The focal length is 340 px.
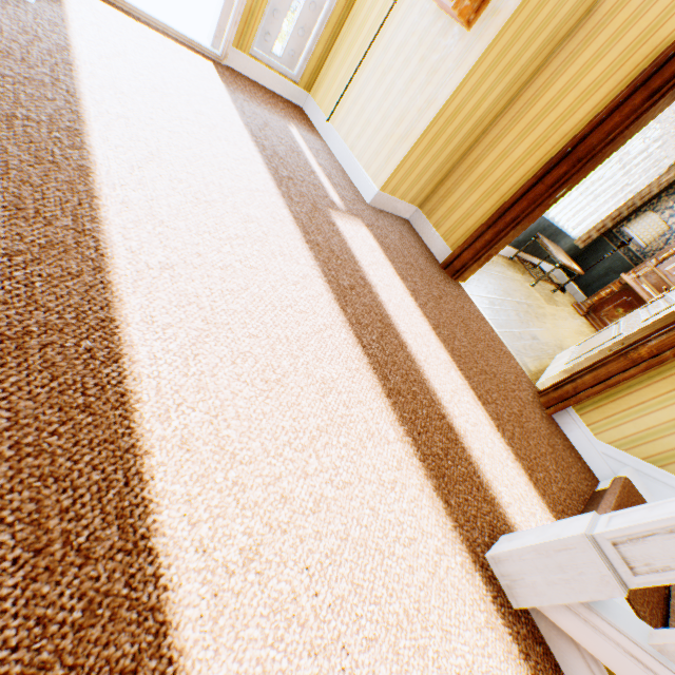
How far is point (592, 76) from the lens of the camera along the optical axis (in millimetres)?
2521

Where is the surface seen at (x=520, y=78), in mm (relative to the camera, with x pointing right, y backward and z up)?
(1505, -2775, 2129)

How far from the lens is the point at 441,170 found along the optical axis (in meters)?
3.29

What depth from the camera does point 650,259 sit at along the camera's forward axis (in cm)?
593

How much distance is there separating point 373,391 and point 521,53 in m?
2.89

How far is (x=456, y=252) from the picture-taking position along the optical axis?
10.6ft

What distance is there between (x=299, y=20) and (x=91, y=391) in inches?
159

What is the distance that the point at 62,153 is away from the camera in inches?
55.7

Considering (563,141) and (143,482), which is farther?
(563,141)

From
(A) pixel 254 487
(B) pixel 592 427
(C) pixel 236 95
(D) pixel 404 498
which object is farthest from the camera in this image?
(C) pixel 236 95

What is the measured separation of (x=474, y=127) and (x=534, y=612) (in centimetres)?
343

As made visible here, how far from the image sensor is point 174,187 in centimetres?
171

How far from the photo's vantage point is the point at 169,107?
216cm

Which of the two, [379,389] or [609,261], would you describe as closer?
[379,389]

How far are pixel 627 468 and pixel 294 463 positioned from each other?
2.55 meters

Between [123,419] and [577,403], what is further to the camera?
[577,403]

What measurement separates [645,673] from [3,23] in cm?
384

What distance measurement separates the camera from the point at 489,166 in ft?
10.1

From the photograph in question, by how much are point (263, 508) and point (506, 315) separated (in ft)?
11.4

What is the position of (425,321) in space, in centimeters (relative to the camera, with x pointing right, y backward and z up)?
(64, -246, 12)

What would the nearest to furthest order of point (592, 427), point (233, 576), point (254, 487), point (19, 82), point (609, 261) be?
point (233, 576), point (254, 487), point (19, 82), point (592, 427), point (609, 261)

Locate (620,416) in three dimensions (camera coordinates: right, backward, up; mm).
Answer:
(2060, -2455, -572)

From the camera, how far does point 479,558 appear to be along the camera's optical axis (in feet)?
4.63
